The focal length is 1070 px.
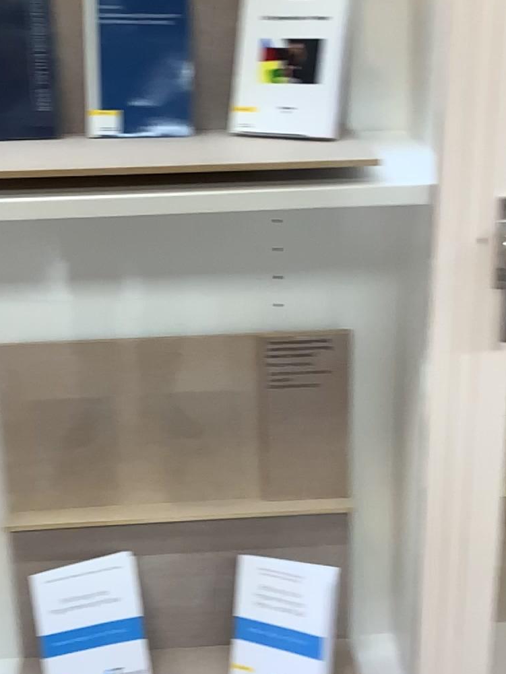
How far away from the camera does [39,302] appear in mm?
1769

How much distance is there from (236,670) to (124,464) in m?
0.40

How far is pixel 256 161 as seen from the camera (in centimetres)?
138

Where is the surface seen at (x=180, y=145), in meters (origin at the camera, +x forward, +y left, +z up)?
(1.41, 0.10, 0.25)

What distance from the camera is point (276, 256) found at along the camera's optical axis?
1774 mm

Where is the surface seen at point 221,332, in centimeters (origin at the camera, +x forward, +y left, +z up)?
(180, 5, 1)

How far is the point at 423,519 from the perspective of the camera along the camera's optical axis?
5.12ft

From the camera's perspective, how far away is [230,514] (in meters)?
1.91

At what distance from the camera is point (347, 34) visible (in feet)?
5.27

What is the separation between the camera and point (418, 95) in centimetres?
135

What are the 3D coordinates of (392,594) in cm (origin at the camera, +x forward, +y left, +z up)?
(173, -22, -41)

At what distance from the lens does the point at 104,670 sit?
1888 mm

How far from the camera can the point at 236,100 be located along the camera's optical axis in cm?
156
